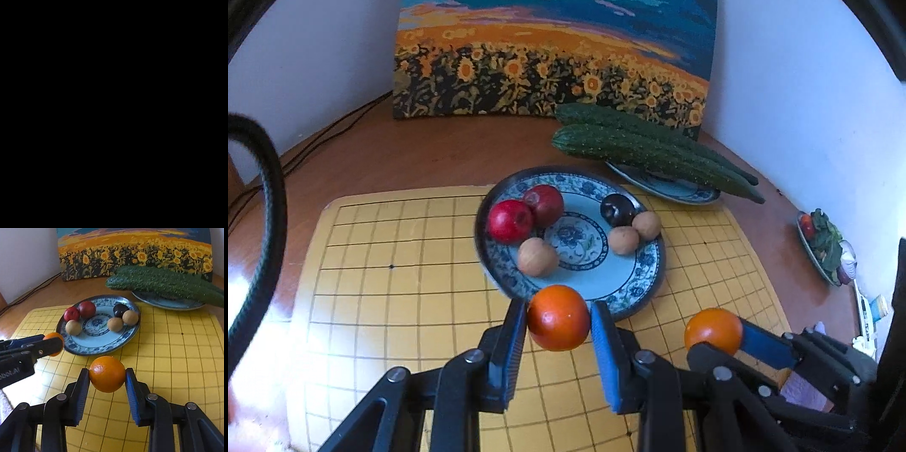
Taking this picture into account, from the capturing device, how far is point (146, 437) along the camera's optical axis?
0.11 metres

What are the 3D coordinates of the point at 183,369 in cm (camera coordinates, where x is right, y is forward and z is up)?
(9.6, 15.5, -3.9)

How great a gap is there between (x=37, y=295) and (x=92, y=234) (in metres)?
0.28

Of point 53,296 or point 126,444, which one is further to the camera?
point 53,296

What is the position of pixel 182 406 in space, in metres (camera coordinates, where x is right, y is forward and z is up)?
(0.048, 0.072, -0.045)

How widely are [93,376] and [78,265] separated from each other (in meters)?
0.39

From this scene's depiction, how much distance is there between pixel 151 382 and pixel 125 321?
97 mm

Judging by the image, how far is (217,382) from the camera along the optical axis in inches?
5.13

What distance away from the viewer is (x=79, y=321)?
0.793 ft

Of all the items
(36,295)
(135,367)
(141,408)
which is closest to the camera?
(141,408)

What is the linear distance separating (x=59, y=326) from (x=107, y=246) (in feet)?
0.91

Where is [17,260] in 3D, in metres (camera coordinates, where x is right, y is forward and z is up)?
(-0.370, 0.351, 0.314)

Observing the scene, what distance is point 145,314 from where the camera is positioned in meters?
0.23

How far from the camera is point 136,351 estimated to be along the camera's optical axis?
0.19 meters

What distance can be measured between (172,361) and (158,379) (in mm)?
34

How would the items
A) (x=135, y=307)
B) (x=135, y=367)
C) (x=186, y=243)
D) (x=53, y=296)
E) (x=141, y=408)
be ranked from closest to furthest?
1. (x=141, y=408)
2. (x=135, y=367)
3. (x=135, y=307)
4. (x=186, y=243)
5. (x=53, y=296)

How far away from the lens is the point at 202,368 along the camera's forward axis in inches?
5.86

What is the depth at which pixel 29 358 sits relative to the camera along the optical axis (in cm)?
8.4

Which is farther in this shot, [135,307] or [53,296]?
[53,296]

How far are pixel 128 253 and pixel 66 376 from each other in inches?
13.70

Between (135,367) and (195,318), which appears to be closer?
(135,367)

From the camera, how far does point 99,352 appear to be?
17.6 cm

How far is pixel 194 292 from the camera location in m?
0.18
